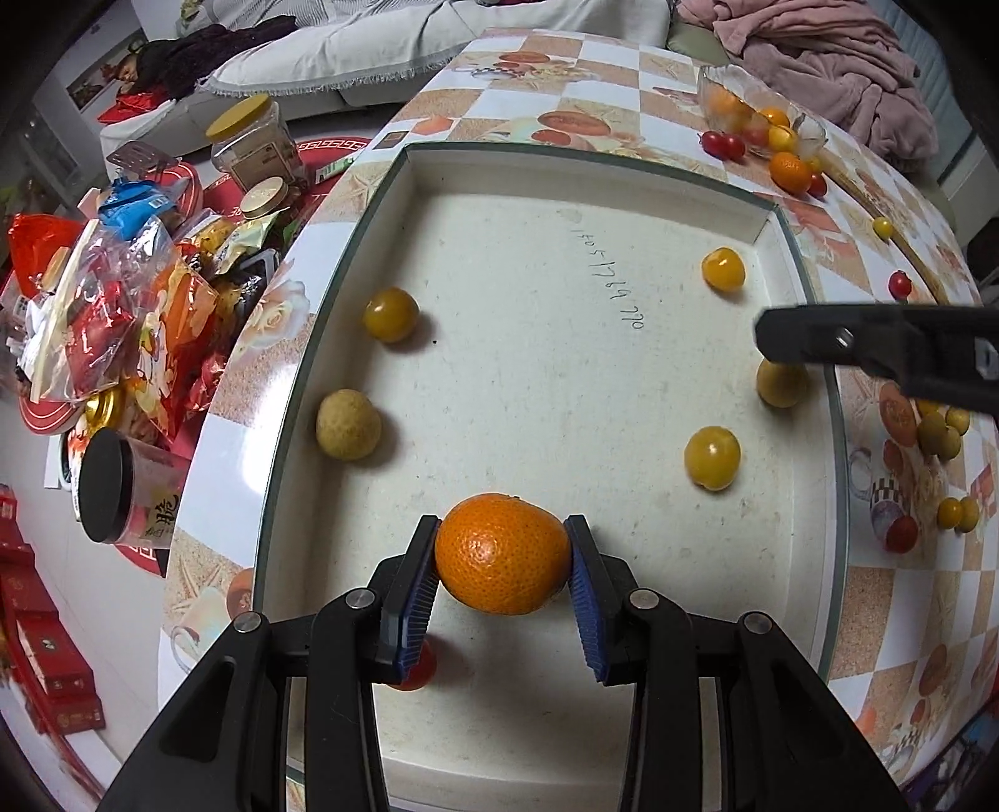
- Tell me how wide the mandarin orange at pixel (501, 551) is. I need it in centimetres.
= 3.6
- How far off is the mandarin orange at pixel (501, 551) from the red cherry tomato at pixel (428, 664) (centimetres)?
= 6.0
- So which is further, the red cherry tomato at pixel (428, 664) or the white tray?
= white tray
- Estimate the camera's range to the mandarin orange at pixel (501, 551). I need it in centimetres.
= 9.2
